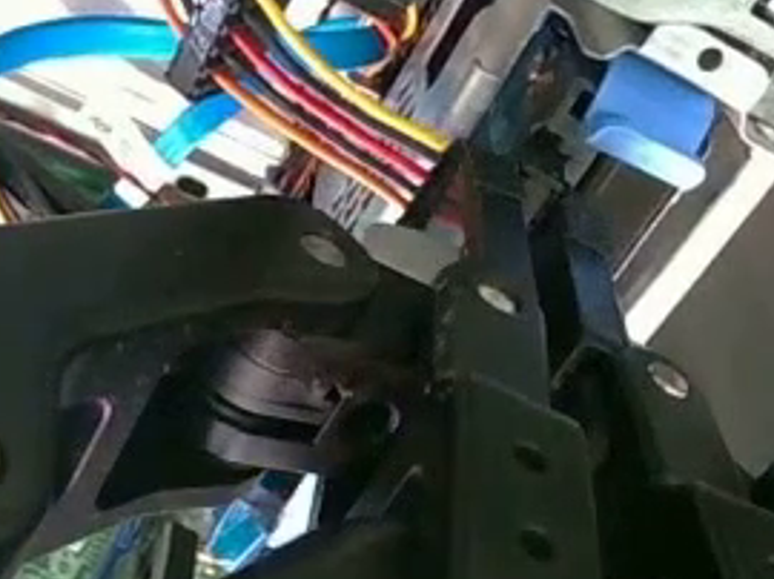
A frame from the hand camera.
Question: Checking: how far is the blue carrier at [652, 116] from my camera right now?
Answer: 14.6 centimeters

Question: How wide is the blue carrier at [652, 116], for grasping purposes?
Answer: 1.6 centimeters

